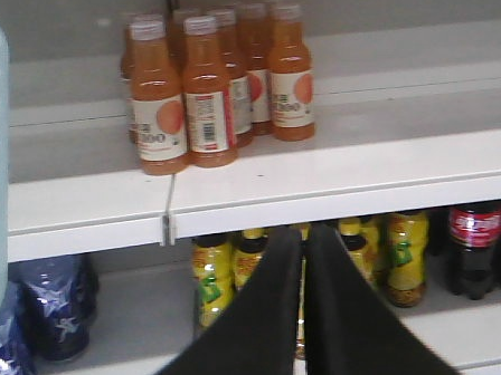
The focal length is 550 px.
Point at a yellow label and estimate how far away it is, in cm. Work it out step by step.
Location: (408, 228)
Edges: (390, 251), (422, 251)
Apparent span = 422 − 390 = 32 px
True span ≈ 5.1 cm
Distance from the camera = focal length × true span / apparent span = 550 × 5.1 / 32 = 87.7 cm
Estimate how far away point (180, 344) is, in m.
0.856
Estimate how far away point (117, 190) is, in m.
0.694
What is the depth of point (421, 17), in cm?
96.2
